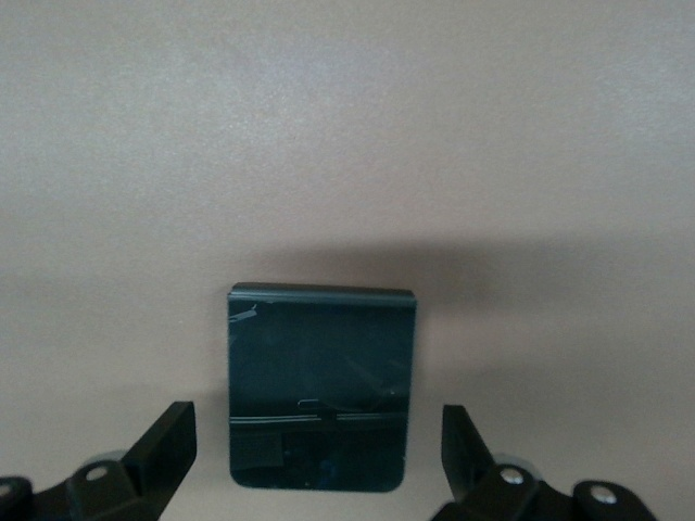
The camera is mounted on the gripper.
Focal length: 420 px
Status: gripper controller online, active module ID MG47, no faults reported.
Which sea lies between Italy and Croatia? The Adriatic Sea lies between Italy and Croatia.
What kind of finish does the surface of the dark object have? It has a smooth, glossy finish that shows reflections.
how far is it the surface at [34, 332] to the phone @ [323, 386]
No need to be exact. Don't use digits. thirteen centimetres
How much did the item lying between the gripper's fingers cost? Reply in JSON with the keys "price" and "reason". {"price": null, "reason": "The photo can't show what the item cost."}
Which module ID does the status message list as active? MG47
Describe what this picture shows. A dark, shiny, roughly rectangular object with rounded lower corners lies on a plain pale surface, with two black gripper fingers reaching in from the bottom.
